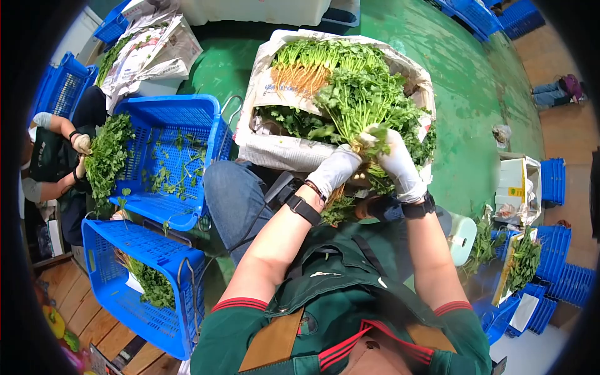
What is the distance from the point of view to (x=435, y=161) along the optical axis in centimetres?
86.1

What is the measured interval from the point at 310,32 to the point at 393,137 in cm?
50.4

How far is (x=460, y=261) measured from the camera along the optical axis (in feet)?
2.363

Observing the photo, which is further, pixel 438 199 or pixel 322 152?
pixel 438 199

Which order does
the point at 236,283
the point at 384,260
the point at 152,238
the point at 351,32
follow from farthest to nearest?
the point at 351,32
the point at 152,238
the point at 384,260
the point at 236,283

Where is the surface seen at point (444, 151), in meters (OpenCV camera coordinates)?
(0.734, -0.238, 0.868)

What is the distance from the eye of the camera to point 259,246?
28.9cm

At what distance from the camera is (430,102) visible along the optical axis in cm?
51.7

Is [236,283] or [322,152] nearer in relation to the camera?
[236,283]

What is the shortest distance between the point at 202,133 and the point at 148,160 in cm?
36.3

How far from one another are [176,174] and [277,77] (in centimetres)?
67.8

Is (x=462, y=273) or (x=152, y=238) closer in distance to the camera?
(x=152, y=238)

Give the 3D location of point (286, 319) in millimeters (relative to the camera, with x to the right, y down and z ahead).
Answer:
(-26, 127, 163)

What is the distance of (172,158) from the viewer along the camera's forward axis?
74.6cm

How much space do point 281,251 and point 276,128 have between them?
1.190 ft

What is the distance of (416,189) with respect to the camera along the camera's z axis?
28.2 cm

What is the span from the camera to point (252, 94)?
46.1 cm

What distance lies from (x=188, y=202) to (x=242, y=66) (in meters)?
0.714

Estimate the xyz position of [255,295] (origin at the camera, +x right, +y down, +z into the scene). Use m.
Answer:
(-0.070, 0.125, 0.208)

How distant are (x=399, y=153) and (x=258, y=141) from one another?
349 mm

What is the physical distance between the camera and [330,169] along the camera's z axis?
0.327 metres

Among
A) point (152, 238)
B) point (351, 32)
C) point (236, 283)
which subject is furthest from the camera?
point (351, 32)

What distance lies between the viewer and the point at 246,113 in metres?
0.466
